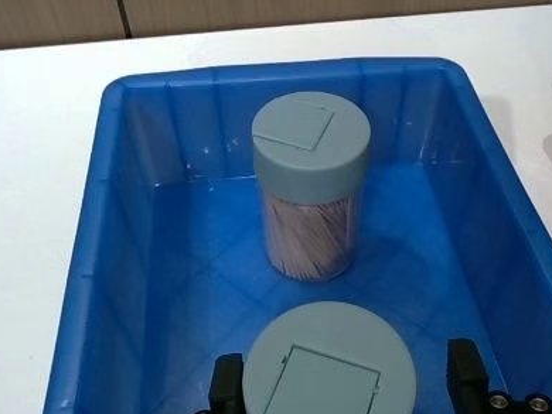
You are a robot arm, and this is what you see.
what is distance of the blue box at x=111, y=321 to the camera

0.203 meters

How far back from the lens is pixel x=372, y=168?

0.315 meters

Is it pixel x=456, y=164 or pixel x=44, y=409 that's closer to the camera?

Pixel x=44, y=409

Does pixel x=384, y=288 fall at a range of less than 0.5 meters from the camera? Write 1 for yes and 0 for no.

1

